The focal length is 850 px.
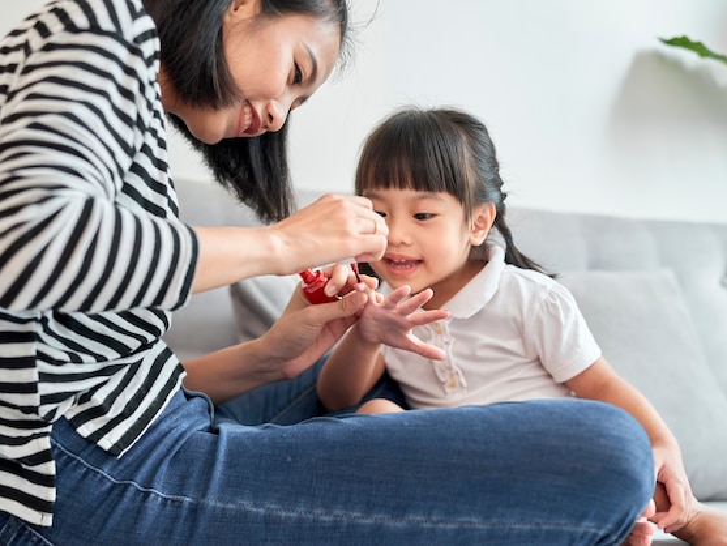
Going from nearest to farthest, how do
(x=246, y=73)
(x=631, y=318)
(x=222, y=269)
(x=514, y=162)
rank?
1. (x=222, y=269)
2. (x=246, y=73)
3. (x=631, y=318)
4. (x=514, y=162)

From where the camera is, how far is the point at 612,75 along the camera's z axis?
2.16 meters

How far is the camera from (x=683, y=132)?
7.39 ft

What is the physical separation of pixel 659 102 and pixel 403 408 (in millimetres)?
1248

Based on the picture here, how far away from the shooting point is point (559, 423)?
2.81ft

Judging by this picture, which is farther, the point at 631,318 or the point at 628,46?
the point at 628,46

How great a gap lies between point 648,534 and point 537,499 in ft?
0.67

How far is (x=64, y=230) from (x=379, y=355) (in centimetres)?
79

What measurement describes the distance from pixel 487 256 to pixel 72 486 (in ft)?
2.58

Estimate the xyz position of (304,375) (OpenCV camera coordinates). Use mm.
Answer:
(-99, 173, 1436)

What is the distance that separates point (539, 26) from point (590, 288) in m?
0.75

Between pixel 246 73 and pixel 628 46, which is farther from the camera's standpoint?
pixel 628 46

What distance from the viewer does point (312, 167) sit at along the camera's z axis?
190cm

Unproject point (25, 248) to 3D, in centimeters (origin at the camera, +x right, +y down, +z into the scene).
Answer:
(-29, -2, 72)

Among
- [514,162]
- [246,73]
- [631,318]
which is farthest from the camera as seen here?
[514,162]

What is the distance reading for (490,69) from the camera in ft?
6.66

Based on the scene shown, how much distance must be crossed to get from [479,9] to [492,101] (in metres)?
0.21

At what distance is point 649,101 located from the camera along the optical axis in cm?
221

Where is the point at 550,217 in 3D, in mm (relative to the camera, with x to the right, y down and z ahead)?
(403, -120, 1836)

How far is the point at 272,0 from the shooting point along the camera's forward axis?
1.02 metres

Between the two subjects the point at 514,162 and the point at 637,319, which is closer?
the point at 637,319

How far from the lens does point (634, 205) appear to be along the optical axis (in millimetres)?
2211

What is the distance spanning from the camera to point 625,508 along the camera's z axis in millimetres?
838
